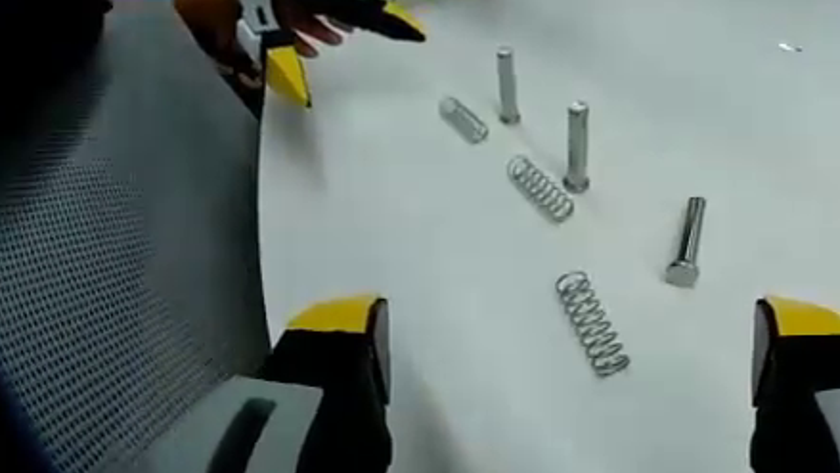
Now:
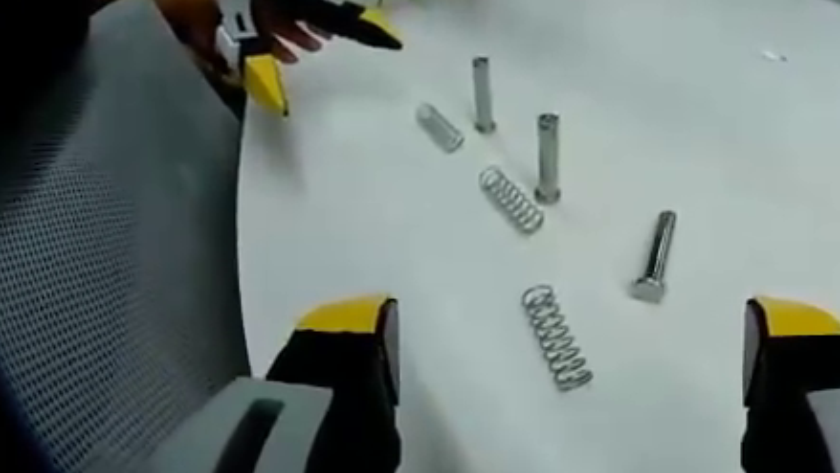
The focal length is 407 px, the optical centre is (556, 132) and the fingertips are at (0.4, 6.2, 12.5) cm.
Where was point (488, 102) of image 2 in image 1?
[513, 94]
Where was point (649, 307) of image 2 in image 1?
[682, 291]
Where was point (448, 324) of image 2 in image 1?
[479, 313]
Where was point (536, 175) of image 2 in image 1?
[565, 164]
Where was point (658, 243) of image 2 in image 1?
[689, 228]
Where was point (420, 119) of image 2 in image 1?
[443, 112]
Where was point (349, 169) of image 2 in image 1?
[372, 162]
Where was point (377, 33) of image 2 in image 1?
[400, 25]
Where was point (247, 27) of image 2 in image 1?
[268, 21]
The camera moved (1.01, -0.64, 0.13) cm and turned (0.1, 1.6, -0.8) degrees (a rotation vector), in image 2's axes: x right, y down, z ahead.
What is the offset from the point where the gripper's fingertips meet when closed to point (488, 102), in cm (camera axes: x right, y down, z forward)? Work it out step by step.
Match in image 1: (513, 94)
Lens distortion: small
Without the rotation = (513, 94) rotated by (-0.1, -1.6, 0.8) degrees = (502, 94)
Parallax in x = 502 - 488 = 14 px
Pixels from centre = 502 - 556 = -54 px
Depth = (focal length * move right - pixels from centre * move ahead) / parallax = (407 * 1.01 - (-54) * 0.13) / 14 = (411.07 - (-7.02)) / 14 = 418.09 / 14 = 29.9 cm
Right of the camera = (x - centre x) * depth / focal length = (488 - 556) * 29.9 / 407 = -5.0 cm
Down from the camera = (y - centre y) * depth / focal length = (102 - 132) * 29.9 / 407 = -2.2 cm
From the fingertips = (right, down, depth) - fingertips = (-5.0, -2.2, 29.9) - (0.4, 6.2, 12.5) = (-5.4, -8.4, 17.4) cm
Between the fingers? no
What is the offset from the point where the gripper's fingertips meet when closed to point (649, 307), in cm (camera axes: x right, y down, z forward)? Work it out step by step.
Match in image 1: (682, 291)
Lens distortion: too large to triangulate
Estimated depth: about 18.7 cm
Right of the camera: about 4.7 cm
Down from the camera: about 8.8 cm
From the fingertips = (right, down, depth) - fingertips = (4.7, 8.8, 18.7) - (0.4, 6.2, 12.5) = (4.3, 2.6, 6.2) cm
Between the fingers? no
